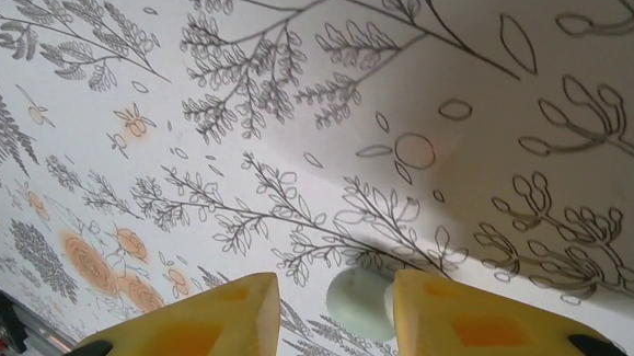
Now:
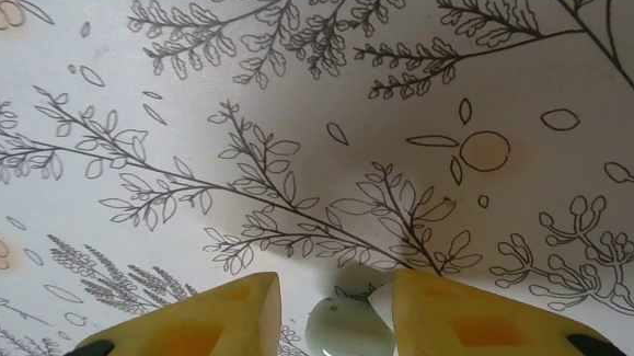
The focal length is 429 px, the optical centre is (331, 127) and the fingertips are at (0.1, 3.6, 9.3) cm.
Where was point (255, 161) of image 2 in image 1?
[277, 191]
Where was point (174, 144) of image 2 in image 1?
[232, 188]
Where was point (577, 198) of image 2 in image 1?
[516, 178]
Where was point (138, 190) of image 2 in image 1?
[227, 225]
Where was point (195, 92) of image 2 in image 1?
[228, 150]
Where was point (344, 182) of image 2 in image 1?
[334, 197]
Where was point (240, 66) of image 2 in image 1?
[242, 126]
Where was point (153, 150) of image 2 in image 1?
[224, 195]
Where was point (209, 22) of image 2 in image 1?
[217, 103]
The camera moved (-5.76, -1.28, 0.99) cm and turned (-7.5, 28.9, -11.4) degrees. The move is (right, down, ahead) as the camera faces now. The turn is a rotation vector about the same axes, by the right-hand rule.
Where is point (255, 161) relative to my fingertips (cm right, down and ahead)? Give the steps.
Match in image 1: (277, 191)
Lens distortion: small
Corrected for the turn = (277, 191) rotated by (7.5, -28.9, 11.4) degrees = (12, 102)
Parallax in x = 12 − 255 = -243 px
Pixels from centre = 12 − 331 = -319 px
Depth = (focal length × move right − pixels from centre × move ahead) ÷ parallax = (429 × (-5.76) − (-319) × 0.99) ÷ (-243) = (-2471.04 − (-315.81)) ÷ (-243) = -2155.23 ÷ (-243) = 8.9 cm
Right of the camera = (x − centre x) × depth ÷ focal length = (255 − 331) × 8.9 ÷ 429 = -1.6 cm
Down from the camera = (y − centre y) × depth ÷ focal length = (161 − 127) × 8.9 ÷ 429 = 0.7 cm
Offset = (right, down, depth) − fingertips = (-1.6, 0.7, 8.9) − (0.1, 3.6, 9.3) = (-1.7, -2.9, -0.4) cm
Between the fingers? no
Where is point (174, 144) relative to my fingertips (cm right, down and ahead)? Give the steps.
Match in image 1: (232, 188)
Lens distortion: small
Corrected for the turn = (232, 188) rotated by (7.5, -28.9, 11.4) degrees = (-59, 87)
Parallax in x = -59 − 174 = -233 px
Pixels from centre = -59 − 331 = -390 px
Depth = (focal length × move right − pixels from centre × move ahead) ÷ parallax = (429 × (-5.76) − (-390) × 0.99) ÷ (-233) = (-2471.04 − (-386.1)) ÷ (-233) = -2084.94 ÷ (-233) = 8.9 cm
Right of the camera = (x − centre x) × depth ÷ focal length = (174 − 331) × 8.9 ÷ 429 = -3.3 cm
Down from the camera = (y − centre y) × depth ÷ focal length = (144 − 127) × 8.9 ÷ 429 = 0.4 cm
Offset = (right, down, depth) − fingertips = (-3.3, 0.4, 8.9) − (0.1, 3.6, 9.3) = (-3.4, -3.2, -0.4) cm
Between the fingers? no
